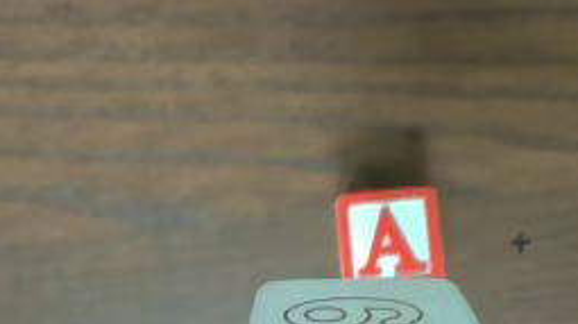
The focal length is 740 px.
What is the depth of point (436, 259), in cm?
21.4
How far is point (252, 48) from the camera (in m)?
0.249
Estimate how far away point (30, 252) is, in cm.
24.1
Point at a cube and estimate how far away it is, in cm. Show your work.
Position in the image: (391, 236)
Opposite edges: (338, 238), (440, 230)
Size in the image = sqrt((440 - 338)**2 + (238 - 230)**2) = 102 px
Actual size ~ 3.0 cm
Depth = focal length * actual size / size in the image = 740 * 3.0 / 102 = 21.8 cm
